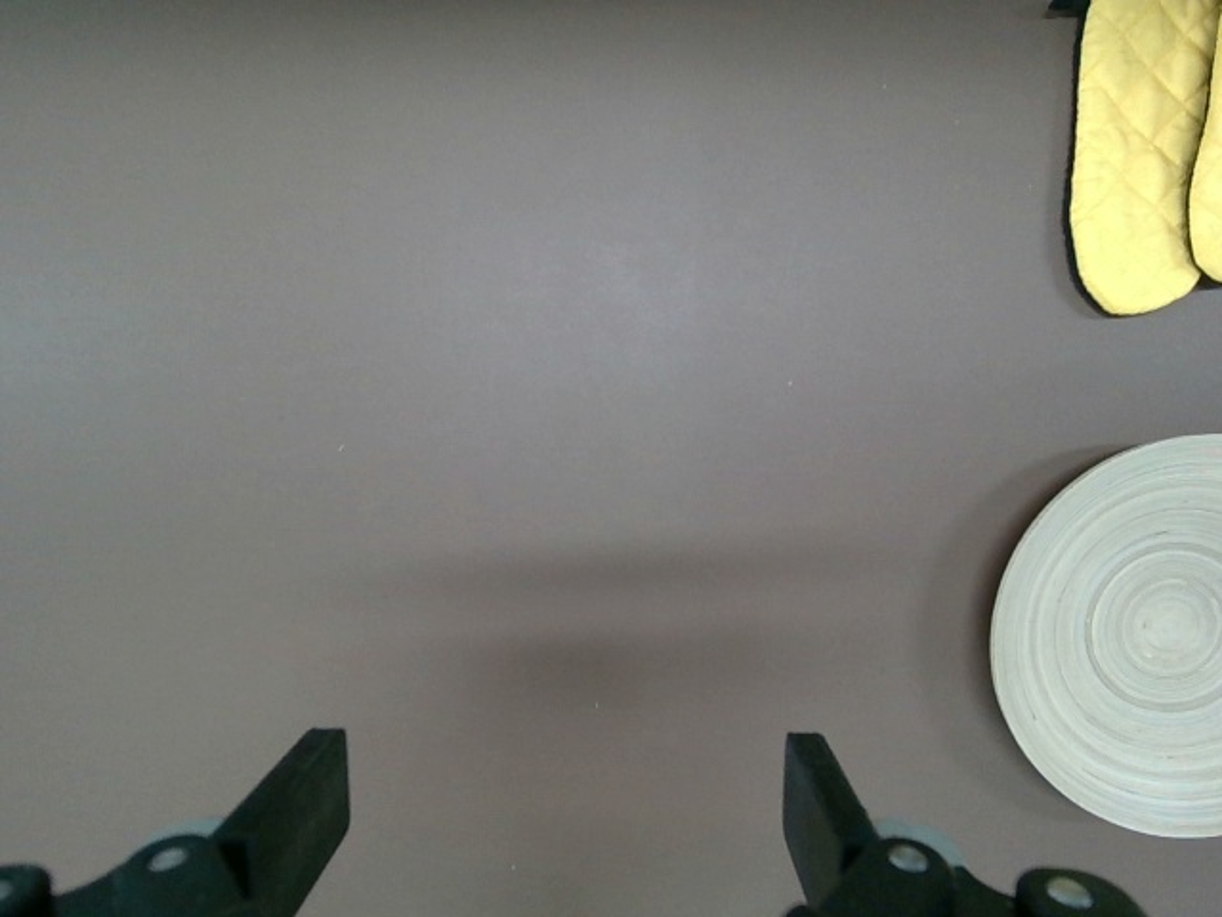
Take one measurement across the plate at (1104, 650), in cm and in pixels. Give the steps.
Real size ≈ 27.0 cm
Edges: (1106, 461), (1106, 818)
Size in the image = 818 − 461 = 357 px
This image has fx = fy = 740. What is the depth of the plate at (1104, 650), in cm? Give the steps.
Depth = focal length × real size / size in the image = 740 × 27.0 / 357 = 56.0 cm
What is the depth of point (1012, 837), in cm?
57.9
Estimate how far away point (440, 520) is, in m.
0.563
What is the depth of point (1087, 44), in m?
0.515
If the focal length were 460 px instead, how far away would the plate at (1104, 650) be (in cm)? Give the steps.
Depth = focal length × real size / size in the image = 460 × 27.0 / 357 = 34.8 cm
